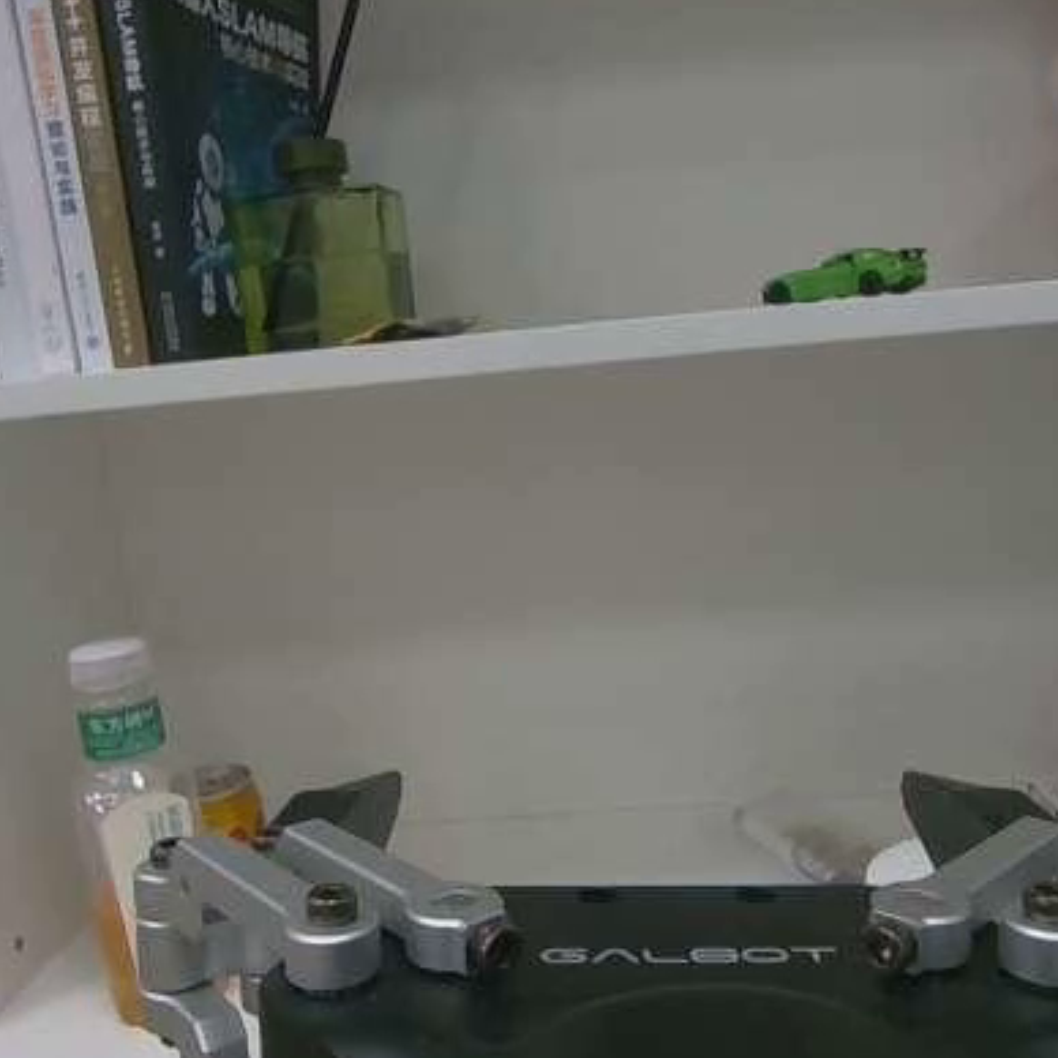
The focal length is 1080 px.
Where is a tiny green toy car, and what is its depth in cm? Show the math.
Pixel: (846, 274)
Endpoints: (771, 281), (926, 267)
Apparent size = √((926 − 771)² + (281 − 267)²) = 156 px
Physical size ≈ 7.5 cm
Depth = focal length × physical size / apparent size = 1080 × 7.5 / 156 = 51.9 cm
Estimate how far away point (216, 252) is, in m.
0.581
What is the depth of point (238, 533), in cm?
76.5
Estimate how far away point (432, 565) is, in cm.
76.1
